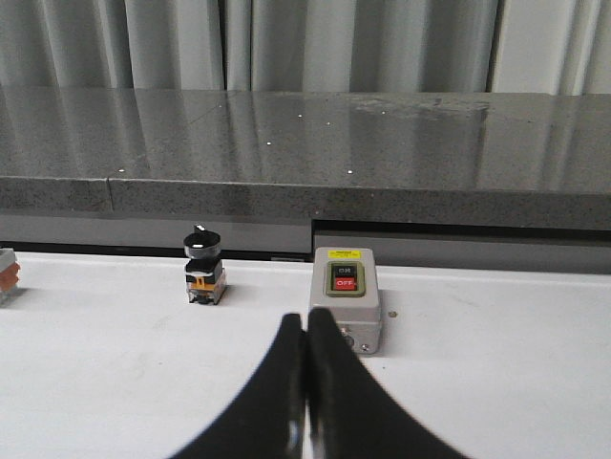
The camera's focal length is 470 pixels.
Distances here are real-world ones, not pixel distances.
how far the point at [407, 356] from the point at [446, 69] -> 82.6 centimetres
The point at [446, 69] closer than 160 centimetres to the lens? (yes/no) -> yes
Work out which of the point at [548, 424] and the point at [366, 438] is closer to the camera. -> the point at [366, 438]
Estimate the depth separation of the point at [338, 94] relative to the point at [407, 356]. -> 63.3 centimetres
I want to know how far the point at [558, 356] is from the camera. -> 39.3 centimetres
